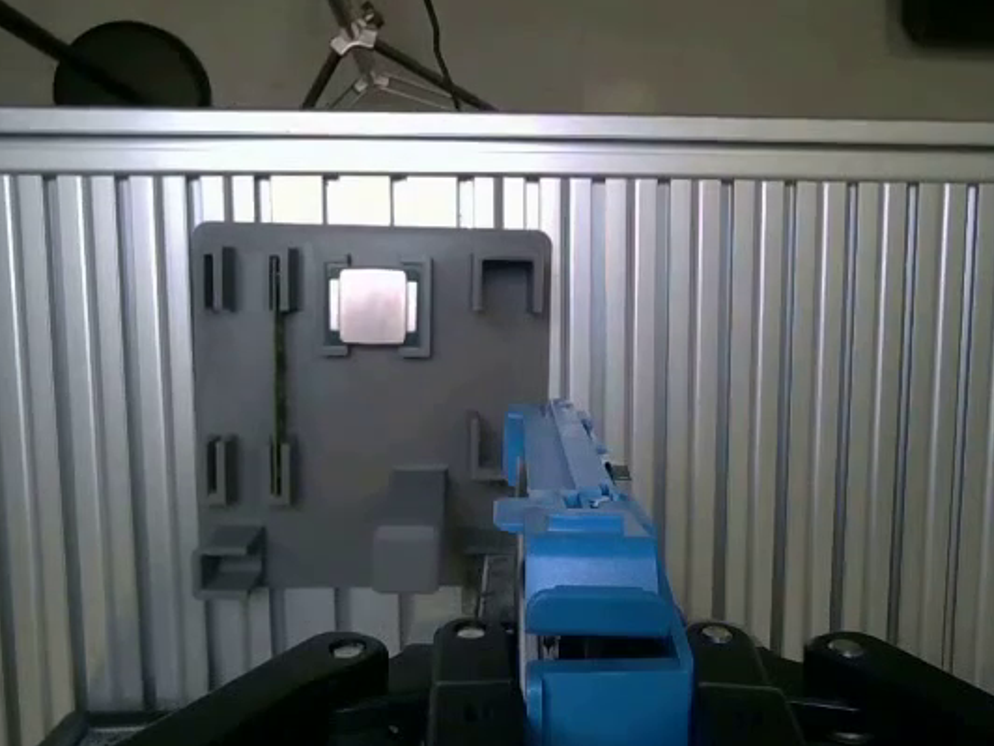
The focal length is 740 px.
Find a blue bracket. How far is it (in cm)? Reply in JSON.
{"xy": [606, 705], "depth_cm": 10.0}
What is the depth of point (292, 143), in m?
0.44
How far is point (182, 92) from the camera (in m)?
1.22
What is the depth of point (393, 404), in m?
0.44
